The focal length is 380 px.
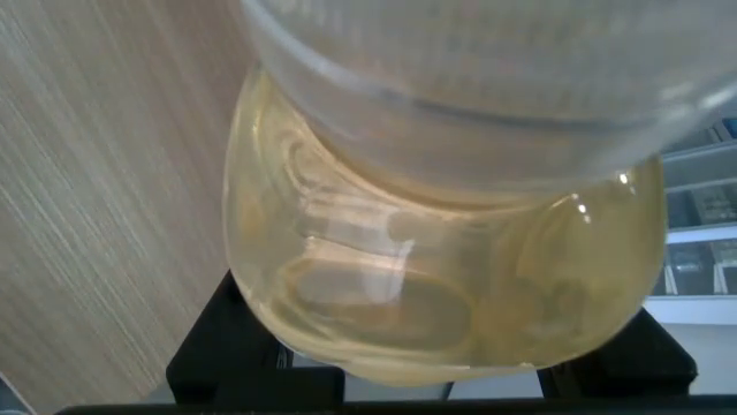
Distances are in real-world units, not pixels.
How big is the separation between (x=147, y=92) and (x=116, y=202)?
116mm

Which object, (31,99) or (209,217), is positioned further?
(209,217)

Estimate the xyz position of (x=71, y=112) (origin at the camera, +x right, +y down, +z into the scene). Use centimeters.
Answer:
(-25.4, -8.2, 32.2)

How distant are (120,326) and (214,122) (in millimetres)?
228

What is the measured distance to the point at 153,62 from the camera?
15.15 inches

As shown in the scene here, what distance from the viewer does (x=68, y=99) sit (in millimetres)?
321

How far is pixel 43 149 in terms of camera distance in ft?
0.99

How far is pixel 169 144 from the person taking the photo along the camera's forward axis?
1.258 feet

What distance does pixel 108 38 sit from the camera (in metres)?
0.35

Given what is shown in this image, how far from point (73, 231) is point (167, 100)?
15.7cm

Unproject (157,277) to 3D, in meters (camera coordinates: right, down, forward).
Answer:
(-0.198, 0.065, 0.354)

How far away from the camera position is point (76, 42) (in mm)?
333

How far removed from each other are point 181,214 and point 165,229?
2.2cm

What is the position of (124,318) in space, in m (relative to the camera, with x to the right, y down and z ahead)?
(-0.212, 0.097, 0.328)

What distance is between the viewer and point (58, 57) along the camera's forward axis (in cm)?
32.0

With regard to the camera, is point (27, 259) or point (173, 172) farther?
point (173, 172)

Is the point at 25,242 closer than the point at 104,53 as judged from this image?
Yes

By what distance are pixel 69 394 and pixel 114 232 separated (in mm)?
130

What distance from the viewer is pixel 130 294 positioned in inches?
13.19

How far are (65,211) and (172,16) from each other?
23.8 centimetres

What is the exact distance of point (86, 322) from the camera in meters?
0.31
